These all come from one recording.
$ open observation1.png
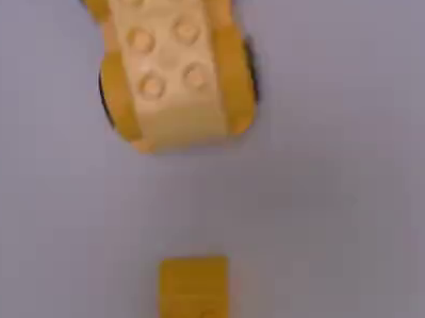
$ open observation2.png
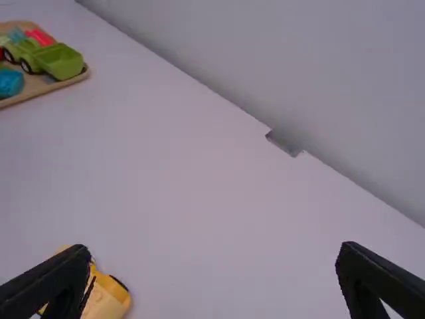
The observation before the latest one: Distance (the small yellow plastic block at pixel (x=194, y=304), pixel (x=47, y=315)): 8.2 centimeters
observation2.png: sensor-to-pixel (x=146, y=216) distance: 33.0 centimeters
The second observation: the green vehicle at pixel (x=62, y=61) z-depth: 44.8 centimeters
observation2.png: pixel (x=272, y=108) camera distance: 48.8 centimeters
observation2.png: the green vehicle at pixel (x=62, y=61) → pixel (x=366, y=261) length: 52.5 centimeters
